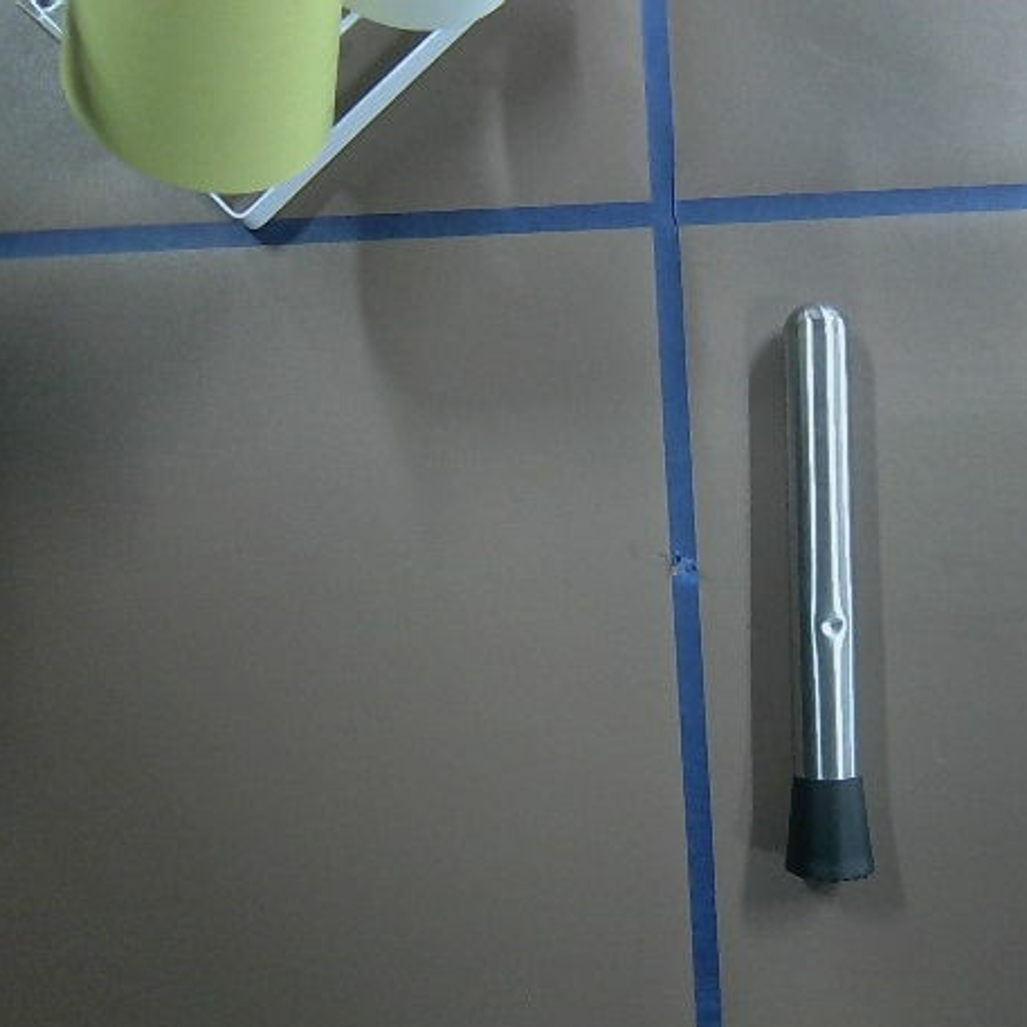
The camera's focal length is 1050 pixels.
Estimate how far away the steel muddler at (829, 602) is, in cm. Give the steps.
Physical span ≈ 20.6 cm
Endpoints: (828, 306), (830, 884)
Span in the image = √((830 − 828)² + (884 − 306)²) = 578 px
Depth = focal length × physical span ÷ span in the image = 1050 × 20.6 ÷ 578 = 37.4 cm
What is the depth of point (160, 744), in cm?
38.8
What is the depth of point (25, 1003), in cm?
38.5
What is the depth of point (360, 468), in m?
0.391
